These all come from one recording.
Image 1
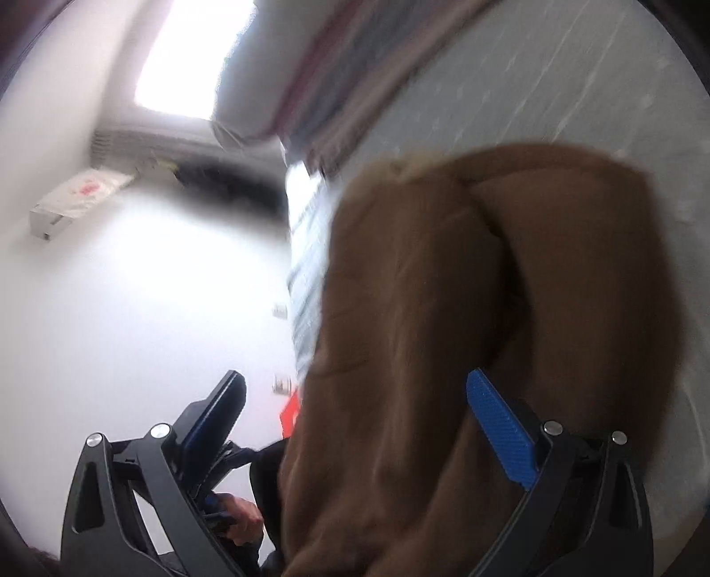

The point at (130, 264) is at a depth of 1.37 metres.
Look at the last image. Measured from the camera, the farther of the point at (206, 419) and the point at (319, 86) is the point at (319, 86).
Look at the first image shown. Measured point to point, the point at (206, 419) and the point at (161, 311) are 1.75 metres apart.
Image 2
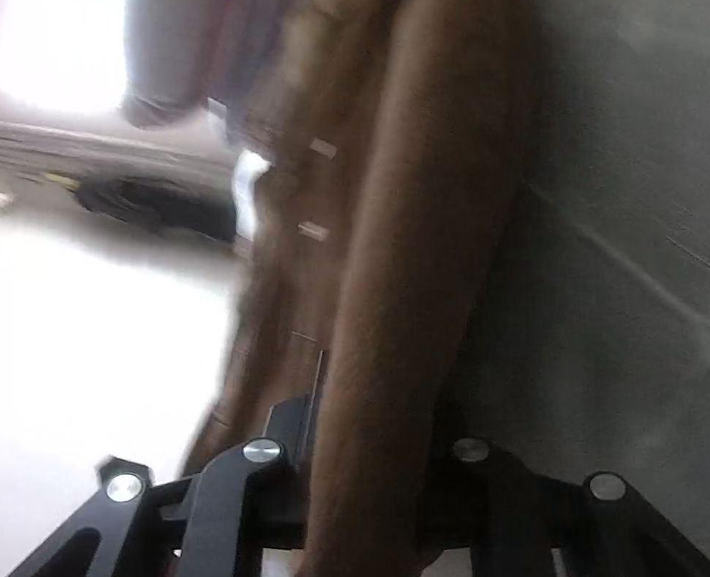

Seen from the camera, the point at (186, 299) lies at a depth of 2.29 metres.
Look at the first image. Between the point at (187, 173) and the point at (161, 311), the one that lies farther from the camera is the point at (187, 173).
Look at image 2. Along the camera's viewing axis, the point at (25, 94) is 2.01 metres out.
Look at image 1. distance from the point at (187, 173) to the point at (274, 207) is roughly 0.94 metres
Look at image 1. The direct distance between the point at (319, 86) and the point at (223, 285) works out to 1.57 metres.
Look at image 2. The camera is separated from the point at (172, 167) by 2.47 metres.
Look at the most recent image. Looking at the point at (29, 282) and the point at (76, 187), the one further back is the point at (76, 187).
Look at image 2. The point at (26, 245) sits 1.96 metres from the camera.
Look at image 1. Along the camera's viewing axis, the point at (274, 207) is 2.45 metres out.
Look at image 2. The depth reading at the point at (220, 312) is 2.34 metres.
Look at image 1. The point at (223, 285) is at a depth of 1.81 metres.
